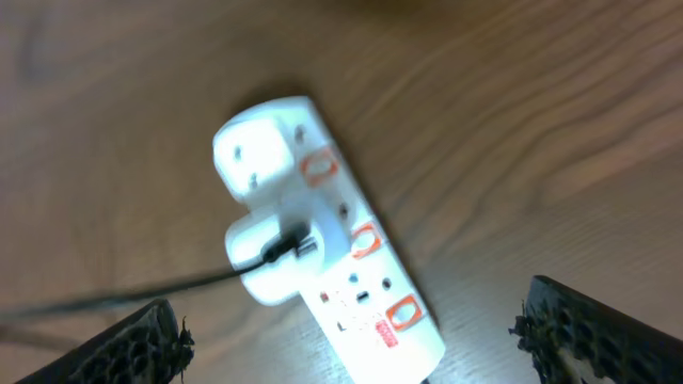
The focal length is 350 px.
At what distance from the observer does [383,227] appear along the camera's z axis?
0.790 ft

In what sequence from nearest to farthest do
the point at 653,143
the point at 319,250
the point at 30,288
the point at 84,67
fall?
the point at 319,250 < the point at 653,143 < the point at 84,67 < the point at 30,288

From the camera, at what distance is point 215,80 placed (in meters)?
0.238

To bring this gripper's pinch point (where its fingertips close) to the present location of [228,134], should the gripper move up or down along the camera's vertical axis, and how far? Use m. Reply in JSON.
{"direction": "up", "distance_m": 0.069}

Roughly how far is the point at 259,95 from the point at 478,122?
147mm

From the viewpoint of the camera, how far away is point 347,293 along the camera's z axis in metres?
0.223

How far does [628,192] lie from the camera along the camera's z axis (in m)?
0.222

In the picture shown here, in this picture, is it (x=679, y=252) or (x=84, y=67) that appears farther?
(x=84, y=67)

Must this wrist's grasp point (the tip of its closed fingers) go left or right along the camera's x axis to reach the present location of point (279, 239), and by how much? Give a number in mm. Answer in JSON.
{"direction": "left", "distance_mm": 31}

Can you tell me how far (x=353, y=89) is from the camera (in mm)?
231

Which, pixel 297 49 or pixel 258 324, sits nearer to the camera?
pixel 297 49

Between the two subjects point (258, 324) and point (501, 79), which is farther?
point (258, 324)

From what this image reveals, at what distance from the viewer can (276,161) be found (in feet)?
0.690

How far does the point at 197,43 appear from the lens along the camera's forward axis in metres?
0.236

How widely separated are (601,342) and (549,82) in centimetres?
19.8

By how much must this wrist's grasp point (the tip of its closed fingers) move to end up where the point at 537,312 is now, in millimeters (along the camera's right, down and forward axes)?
(52, -3, -6)

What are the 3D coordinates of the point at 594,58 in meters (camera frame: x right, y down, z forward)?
(0.160, -0.083, 0.214)

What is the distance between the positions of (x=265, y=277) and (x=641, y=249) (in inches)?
9.56

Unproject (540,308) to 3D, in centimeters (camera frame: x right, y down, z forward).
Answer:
(5.1, 3.0, 8.7)

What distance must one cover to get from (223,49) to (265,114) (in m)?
0.064

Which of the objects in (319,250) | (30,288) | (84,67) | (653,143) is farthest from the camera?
(30,288)

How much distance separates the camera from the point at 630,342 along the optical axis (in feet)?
0.206

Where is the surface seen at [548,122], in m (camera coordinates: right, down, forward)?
(0.135, -0.044, 0.222)

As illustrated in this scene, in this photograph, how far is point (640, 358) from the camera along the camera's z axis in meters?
0.060

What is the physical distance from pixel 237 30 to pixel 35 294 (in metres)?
0.265

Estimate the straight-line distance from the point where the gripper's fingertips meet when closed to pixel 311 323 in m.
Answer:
0.174

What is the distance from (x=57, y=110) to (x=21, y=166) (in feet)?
0.179
